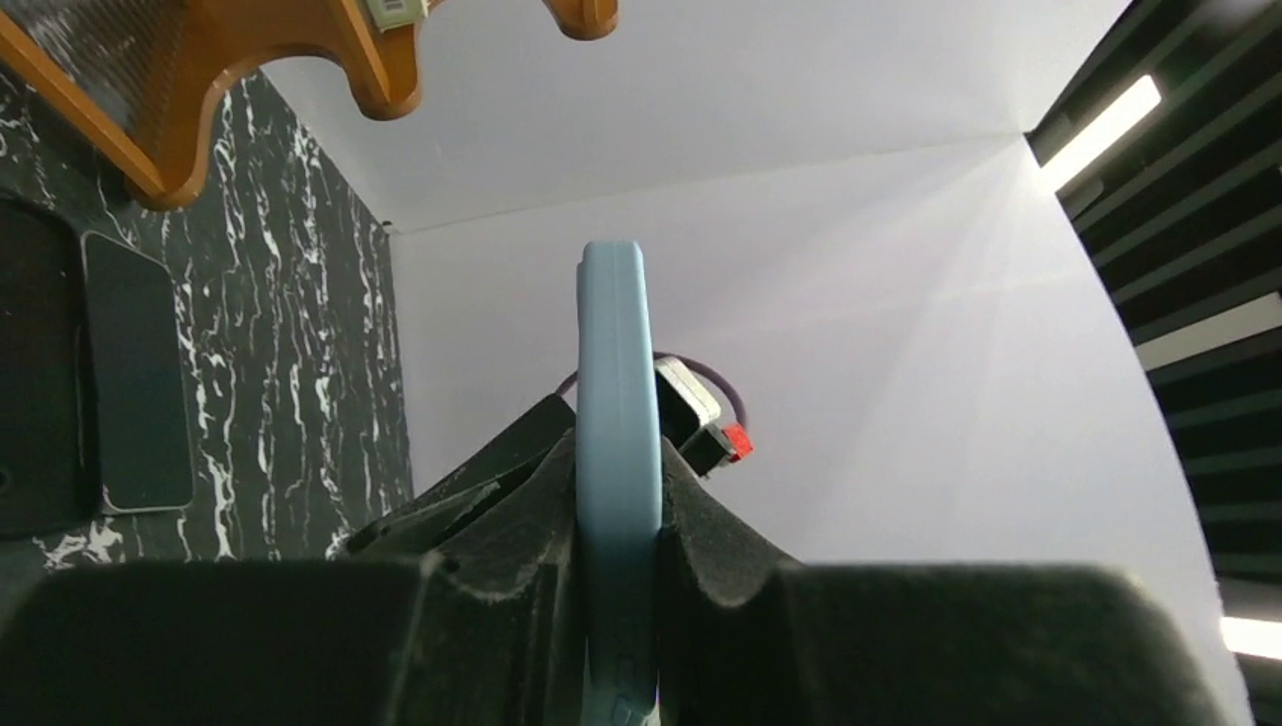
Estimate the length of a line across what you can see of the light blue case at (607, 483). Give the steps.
Real size ≈ 1.2 cm
Edge pixels: (576, 483), (659, 483)
Apparent size = 659 − 576 = 83 px
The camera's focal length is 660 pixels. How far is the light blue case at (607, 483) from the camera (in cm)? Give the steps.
Distance from the camera = focal length × real size / apparent size = 660 × 1.2 / 83 = 9.5 cm
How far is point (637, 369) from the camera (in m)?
0.108
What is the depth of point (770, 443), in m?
0.849
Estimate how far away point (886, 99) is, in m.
0.845
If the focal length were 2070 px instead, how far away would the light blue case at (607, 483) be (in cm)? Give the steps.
Distance from the camera = focal length × real size / apparent size = 2070 × 1.2 / 83 = 29.9 cm
